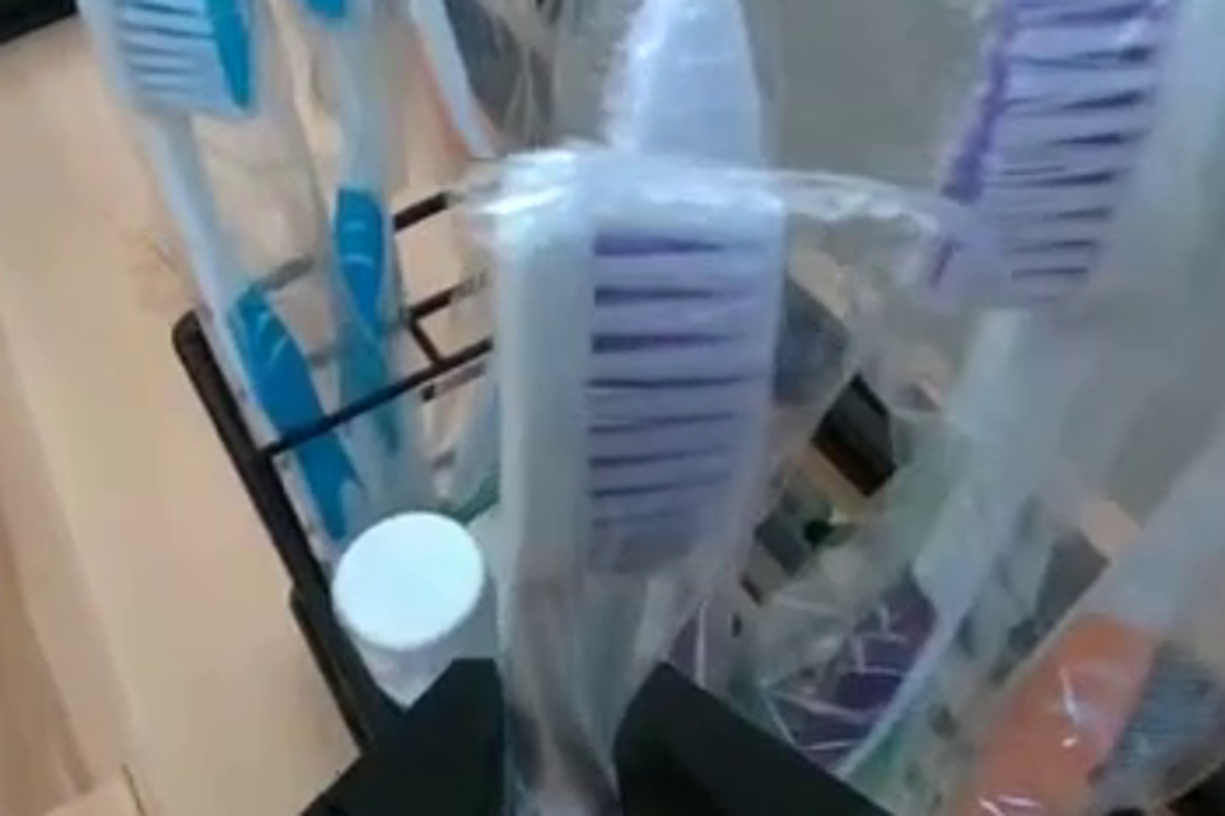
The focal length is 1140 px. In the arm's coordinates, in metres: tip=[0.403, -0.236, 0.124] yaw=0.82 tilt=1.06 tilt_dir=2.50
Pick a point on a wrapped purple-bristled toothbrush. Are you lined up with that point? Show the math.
Wrapped purple-bristled toothbrush: at (635, 369)
Spot straight below the gripper: (563, 703)
Offset right in the picture ≈ 0.009 m
Offset up in the picture ≈ 0.003 m
Picture right, in the arm's axes = (cos(yaw), sin(yaw)) = (cos(0.82), sin(0.82)) = (0.682, 0.731)
Picture up, in the arm's axes = (-sin(yaw), cos(yaw)) = (-0.731, 0.682)
Move = offset right × picture right + offset up × picture up = 0.009 × (0.682, 0.731) + 0.003 × (-0.731, 0.682) = (0.004, 0.009) m
New position = tip + move = (0.403, -0.236) + (0.004, 0.009) = (0.407, -0.227) m
Length of the move = √(0.004² + 0.009²) = 0.010 m
Lined up (within 0.02 m)? 0.010 < 0.02, so yes
